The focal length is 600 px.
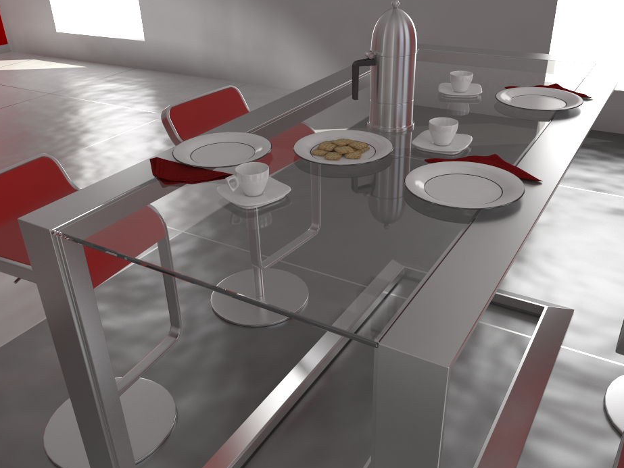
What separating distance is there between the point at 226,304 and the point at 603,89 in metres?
1.60

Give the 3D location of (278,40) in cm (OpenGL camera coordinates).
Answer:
(-30, 173, -538)

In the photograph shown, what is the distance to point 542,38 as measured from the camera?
13.9 feet

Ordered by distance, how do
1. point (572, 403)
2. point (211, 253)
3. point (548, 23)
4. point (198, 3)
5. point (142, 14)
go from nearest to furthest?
point (211, 253) < point (572, 403) < point (548, 23) < point (198, 3) < point (142, 14)

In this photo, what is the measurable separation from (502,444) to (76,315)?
132cm

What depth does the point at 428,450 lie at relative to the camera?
77 cm

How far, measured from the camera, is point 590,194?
3398 millimetres

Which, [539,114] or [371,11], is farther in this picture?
[371,11]

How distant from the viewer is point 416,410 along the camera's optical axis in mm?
751

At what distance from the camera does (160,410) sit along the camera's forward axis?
2.00 meters

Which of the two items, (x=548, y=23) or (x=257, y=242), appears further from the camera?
(x=548, y=23)

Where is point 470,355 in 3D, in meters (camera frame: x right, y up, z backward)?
(0.58, -0.45, -2.22)

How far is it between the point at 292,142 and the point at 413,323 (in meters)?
0.71

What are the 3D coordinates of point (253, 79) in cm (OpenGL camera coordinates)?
(-55, 147, -570)

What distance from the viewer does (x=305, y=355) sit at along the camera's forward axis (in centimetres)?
222

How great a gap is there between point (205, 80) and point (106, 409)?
5.07 meters

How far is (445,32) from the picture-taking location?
458cm

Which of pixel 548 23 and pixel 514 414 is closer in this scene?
pixel 514 414

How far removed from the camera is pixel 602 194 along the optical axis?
11.1 ft

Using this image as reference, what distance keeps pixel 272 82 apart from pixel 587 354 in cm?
411

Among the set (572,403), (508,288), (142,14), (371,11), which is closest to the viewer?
(572,403)

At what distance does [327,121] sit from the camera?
1495 mm

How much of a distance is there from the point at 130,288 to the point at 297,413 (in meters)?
1.09
